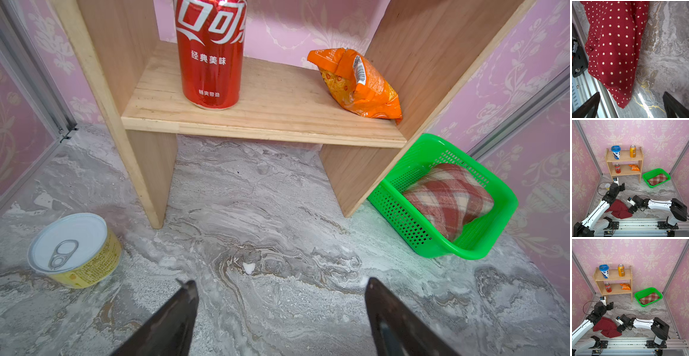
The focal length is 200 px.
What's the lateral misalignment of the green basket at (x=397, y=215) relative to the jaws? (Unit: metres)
Right by 0.258 meters
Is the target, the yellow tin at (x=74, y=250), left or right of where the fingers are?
Left
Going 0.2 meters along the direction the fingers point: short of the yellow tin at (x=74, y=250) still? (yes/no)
No
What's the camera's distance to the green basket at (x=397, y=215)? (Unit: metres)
~0.449 meters
